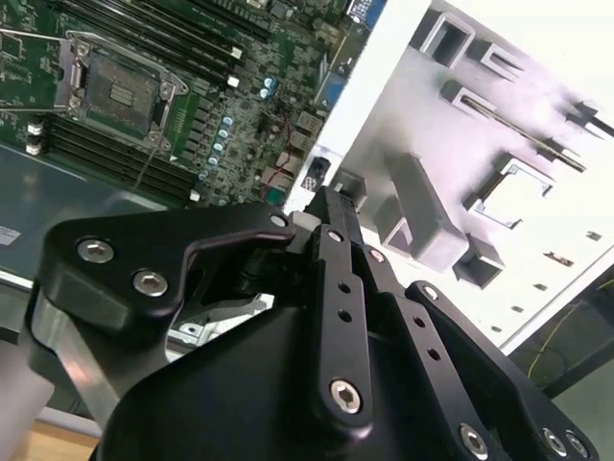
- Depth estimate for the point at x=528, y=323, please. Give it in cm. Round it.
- 48 cm
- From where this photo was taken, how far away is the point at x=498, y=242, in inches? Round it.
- 16 in
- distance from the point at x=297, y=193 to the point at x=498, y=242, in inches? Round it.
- 12 in
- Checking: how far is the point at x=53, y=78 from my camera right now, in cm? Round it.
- 32 cm
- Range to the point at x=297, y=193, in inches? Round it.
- 8 in
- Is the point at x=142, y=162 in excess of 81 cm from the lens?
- No
